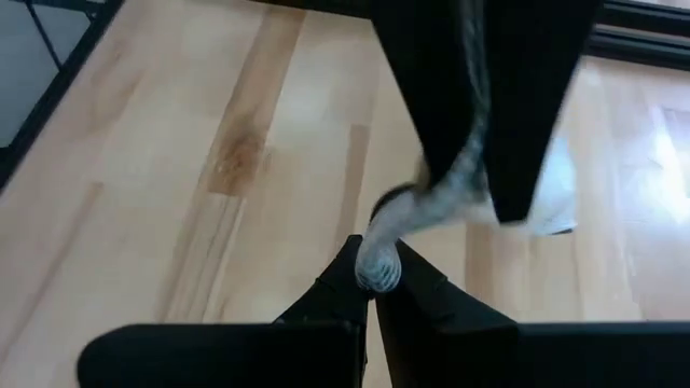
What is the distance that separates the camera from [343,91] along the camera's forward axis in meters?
0.346

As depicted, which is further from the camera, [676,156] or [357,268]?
[676,156]

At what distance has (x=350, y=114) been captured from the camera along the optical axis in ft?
1.099

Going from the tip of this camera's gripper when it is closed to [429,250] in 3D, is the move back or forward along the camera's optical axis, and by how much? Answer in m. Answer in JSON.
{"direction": "forward", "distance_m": 0.177}

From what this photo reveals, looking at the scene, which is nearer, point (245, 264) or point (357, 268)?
point (357, 268)

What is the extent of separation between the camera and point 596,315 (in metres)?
0.272

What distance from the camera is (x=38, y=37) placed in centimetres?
35.4

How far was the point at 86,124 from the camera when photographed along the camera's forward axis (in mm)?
317

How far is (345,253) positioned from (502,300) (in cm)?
23.3

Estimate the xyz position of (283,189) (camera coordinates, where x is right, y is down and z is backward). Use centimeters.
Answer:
(-5.1, -0.4, -30.1)

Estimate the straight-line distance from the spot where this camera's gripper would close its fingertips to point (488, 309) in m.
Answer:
0.049

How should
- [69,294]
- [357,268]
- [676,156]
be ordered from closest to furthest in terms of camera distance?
1. [357,268]
2. [69,294]
3. [676,156]

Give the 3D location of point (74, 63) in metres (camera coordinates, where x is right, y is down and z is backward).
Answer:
(-0.265, -0.129, -0.344)

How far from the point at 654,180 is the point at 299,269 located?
1.106ft

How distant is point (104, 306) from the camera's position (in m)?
0.256

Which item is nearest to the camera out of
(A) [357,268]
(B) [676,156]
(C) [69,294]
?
(A) [357,268]

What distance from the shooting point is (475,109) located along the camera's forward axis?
0.050 meters

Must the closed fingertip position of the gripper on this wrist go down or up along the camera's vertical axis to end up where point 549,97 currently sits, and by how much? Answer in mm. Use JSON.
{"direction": "up", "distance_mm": 31}

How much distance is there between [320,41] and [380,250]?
34.0 centimetres

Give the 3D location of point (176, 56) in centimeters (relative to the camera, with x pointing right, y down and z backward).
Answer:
(-16.8, -13.9, -35.4)

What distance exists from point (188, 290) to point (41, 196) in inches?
5.98

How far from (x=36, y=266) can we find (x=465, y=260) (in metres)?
0.334

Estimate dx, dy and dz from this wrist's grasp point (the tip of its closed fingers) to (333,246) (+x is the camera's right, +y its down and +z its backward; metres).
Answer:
(-0.017, 0.024, -0.174)

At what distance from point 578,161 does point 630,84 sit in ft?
0.416

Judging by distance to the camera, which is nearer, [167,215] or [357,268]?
[357,268]

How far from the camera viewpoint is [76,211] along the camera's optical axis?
284 mm

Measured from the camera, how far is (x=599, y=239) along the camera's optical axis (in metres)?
0.297
